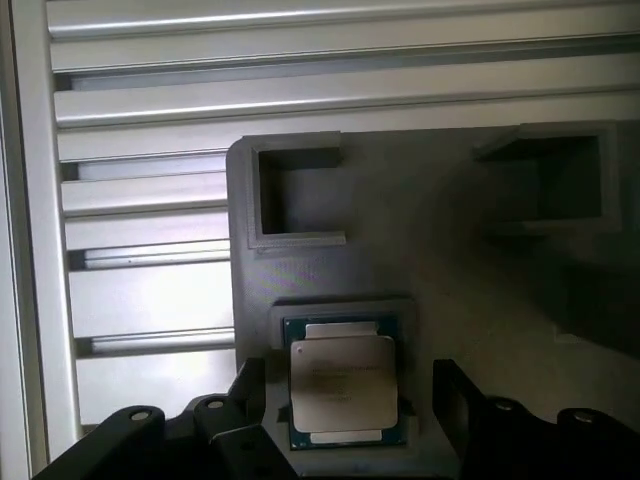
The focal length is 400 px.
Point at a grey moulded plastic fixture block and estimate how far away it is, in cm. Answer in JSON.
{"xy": [558, 167], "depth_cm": 15.3}
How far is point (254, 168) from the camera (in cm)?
12.9
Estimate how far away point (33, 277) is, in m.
0.18
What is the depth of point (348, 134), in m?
0.17
